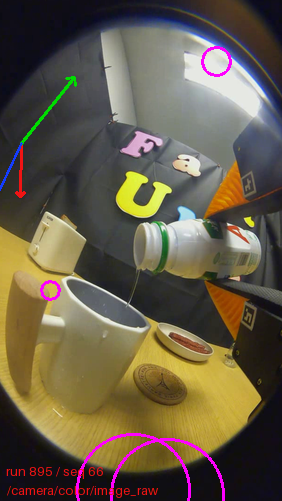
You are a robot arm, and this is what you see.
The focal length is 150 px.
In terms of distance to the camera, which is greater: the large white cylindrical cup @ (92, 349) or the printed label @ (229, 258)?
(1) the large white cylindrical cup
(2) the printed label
2
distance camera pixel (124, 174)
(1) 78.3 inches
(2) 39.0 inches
2
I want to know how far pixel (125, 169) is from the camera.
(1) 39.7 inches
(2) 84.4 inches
1
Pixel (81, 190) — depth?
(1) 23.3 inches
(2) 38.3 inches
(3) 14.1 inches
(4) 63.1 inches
2
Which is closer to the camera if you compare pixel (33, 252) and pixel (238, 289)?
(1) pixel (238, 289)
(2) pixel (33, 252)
1
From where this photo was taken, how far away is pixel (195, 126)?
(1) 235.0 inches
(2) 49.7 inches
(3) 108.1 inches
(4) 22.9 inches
2
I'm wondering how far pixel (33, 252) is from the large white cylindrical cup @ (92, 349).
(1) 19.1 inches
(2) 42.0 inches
1
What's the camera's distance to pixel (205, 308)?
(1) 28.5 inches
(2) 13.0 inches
1
